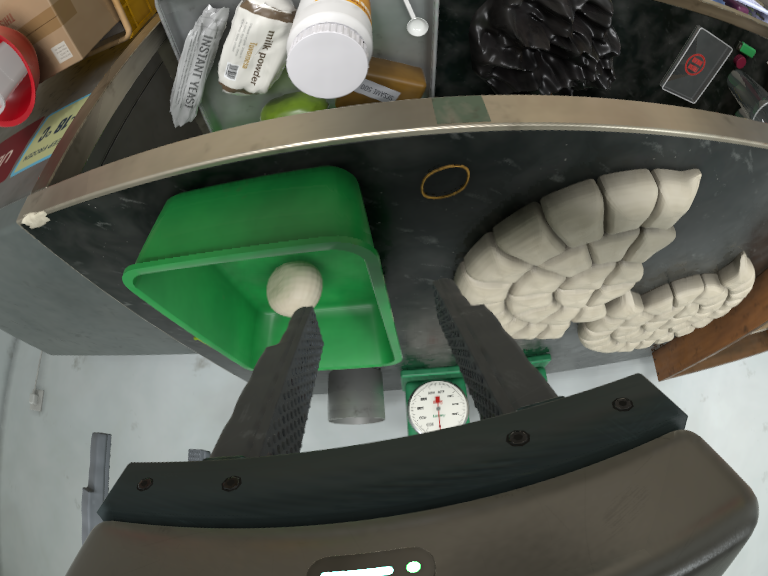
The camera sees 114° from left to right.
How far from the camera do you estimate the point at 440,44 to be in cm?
52.9

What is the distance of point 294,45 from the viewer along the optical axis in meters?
0.335

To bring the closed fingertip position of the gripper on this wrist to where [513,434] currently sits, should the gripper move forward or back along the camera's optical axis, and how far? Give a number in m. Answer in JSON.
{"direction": "back", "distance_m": 0.140}

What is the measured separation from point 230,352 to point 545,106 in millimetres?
358

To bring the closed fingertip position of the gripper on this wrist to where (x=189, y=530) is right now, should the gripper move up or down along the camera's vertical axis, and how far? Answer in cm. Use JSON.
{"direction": "down", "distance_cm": 3.2}

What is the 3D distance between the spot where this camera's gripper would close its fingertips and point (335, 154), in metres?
0.110

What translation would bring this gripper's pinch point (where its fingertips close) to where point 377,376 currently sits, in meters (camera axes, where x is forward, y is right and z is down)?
(0.492, -0.008, 0.149)

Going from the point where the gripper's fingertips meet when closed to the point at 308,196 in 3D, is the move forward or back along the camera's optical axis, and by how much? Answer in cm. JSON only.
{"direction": "forward", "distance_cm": 2.2}

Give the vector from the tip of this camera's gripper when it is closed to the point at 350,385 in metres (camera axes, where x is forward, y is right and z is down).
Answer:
(0.461, -0.055, 0.159)

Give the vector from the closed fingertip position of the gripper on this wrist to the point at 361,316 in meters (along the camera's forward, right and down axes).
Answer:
(0.230, -0.022, 0.019)

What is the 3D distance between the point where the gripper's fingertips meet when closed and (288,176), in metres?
0.112

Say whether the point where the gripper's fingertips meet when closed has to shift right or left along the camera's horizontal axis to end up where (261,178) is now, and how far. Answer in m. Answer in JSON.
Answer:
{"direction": "left", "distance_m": 0.079}

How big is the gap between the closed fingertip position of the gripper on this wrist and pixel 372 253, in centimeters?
3.3

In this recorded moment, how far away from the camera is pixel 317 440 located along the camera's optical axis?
90.6cm

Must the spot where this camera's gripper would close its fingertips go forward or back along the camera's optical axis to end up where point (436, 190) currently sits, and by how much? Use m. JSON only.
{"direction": "forward", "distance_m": 0.071}

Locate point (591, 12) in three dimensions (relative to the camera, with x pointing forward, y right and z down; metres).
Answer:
(0.421, 0.315, -0.418)

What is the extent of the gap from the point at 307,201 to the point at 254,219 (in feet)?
0.113

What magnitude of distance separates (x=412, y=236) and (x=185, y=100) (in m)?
0.476

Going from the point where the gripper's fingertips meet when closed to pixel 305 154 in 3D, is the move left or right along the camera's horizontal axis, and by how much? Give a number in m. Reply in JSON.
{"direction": "left", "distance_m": 0.047}

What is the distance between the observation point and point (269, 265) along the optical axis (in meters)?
0.356
